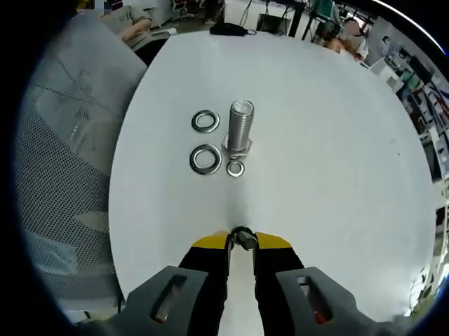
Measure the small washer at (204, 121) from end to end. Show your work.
Actual size ≈ 3.5 cm
Edges: (191, 121), (219, 121)
Size in the image = 219 - 191 = 28 px
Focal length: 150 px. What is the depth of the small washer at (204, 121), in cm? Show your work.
Distance = focal length * actual size / size in the image = 150 * 3.5 / 28 = 18.8 cm
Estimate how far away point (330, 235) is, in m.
0.138
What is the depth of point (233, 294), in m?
0.113
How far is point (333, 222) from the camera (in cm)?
14.3
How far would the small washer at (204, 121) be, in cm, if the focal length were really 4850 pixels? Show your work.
Distance = focal length * actual size / size in the image = 4850 * 3.5 / 28 = 606.2 cm
